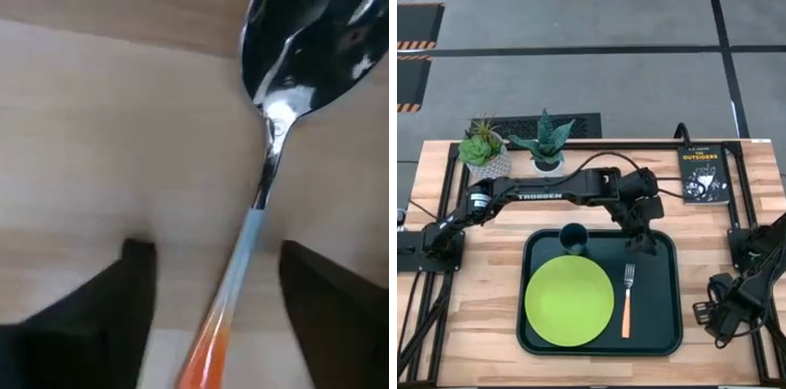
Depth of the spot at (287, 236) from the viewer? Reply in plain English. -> Along the camera's viewing axis, the spot at (287, 236) is 0.114 m out.
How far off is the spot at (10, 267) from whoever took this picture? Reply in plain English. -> The distance from the camera to the spot at (10, 267) is 0.106 m.
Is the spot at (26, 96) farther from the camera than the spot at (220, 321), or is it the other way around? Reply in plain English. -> Seen from the camera, of the spot at (26, 96) and the spot at (220, 321) the further one is the spot at (220, 321).
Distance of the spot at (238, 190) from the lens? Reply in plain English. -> The distance between the lens and the spot at (238, 190) is 0.103 m.
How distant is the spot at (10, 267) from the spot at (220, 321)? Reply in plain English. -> The real-world distance between the spot at (220, 321) and the spot at (10, 267) is approximately 0.070 m.
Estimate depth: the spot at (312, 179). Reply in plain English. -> The z-distance from the camera to the spot at (312, 179) is 0.105 m.
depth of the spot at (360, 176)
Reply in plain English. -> Seen from the camera, the spot at (360, 176) lies at a depth of 0.106 m.
